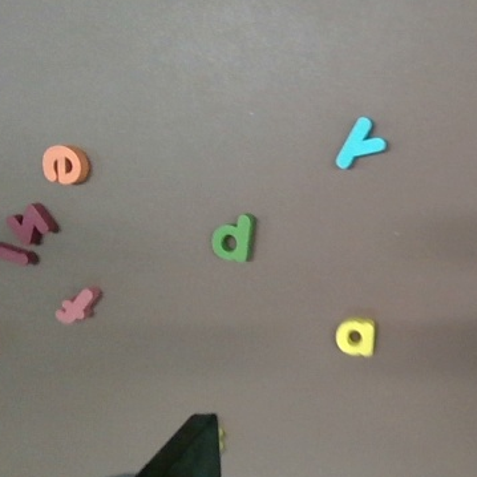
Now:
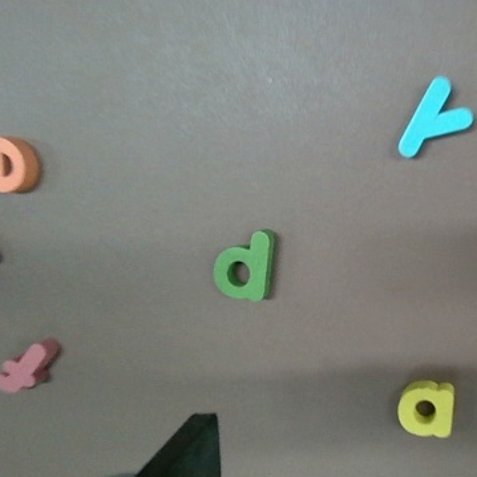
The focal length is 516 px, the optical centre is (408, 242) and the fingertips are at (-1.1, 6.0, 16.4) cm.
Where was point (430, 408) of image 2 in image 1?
[358, 335]
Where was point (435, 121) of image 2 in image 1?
[360, 145]
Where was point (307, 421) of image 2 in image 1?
[275, 345]
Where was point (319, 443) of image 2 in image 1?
[283, 359]
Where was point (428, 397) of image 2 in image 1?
[357, 328]
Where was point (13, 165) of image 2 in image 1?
[73, 165]
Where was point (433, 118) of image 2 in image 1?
[359, 143]
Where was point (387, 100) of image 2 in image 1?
[328, 130]
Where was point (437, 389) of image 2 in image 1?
[363, 323]
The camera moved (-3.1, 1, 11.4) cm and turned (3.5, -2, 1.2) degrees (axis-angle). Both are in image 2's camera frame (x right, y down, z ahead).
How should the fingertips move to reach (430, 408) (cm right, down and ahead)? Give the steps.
In image 1: (358, 335)
Lens distortion: small
With the camera's turn undone = (358, 335) rotated by (-3.5, 2, -1.2) degrees = (378, 369)
Shift in x = 378 − 430 = -52 px
Pixels from centre = 378 − 408 = -30 px
Depth = (focal length × move right − pixels from centre × move ahead) ÷ shift = (516 × (-3.1) − (-30) × 11.4) ÷ (-52) = (-1599.6 − (-342)) ÷ (-52) = -1257.6 ÷ (-52) = 24.2 cm
Right of the camera = (x − centre x) × depth ÷ focal length = (430 − 408) × 24.2 ÷ 516 = 1.0 cm
Down from the camera = (y − centre y) × depth ÷ focal length = (408 − 242) × 24.2 ÷ 516 = 7.8 cm
Offset = (right, down, depth) − fingertips = (1.0, 7.8, 24.2) − (-1.1, 6.0, 16.4) = (2.1, 1.8, 7.8) cm
If I closed now, would that point be between the fingertips? no
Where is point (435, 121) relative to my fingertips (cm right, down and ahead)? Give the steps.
In image 1: (360, 145)
Lens distortion: small
With the camera's turn undone = (360, 145) rotated by (-3.5, 2, -1.2) degrees = (377, 178)
Shift in x = 377 − 435 = -58 px
Pixels from centre = 377 − 408 = -31 px
Depth = (focal length × move right − pixels from centre × move ahead) ÷ shift = (516 × (-3.1) − (-31) × 11.4) ÷ (-58) = (-1599.6 − (-353.4)) ÷ (-58) = -1246.2 ÷ (-58) = 21.5 cm
Right of the camera = (x − centre x) × depth ÷ focal length = (435 − 408) × 21.5 ÷ 516 = 1.1 cm
Down from the camera = (y − centre y) × depth ÷ focal length = (121 − 242) × 21.5 ÷ 516 = -5.0 cm
Offset = (right, down, depth) − fingertips = (1.1, -5.0, 21.5) − (-1.1, 6.0, 16.4) = (2.2, -11.0, 5.1) cm
If I closed now, would that point be between the fingertips? no
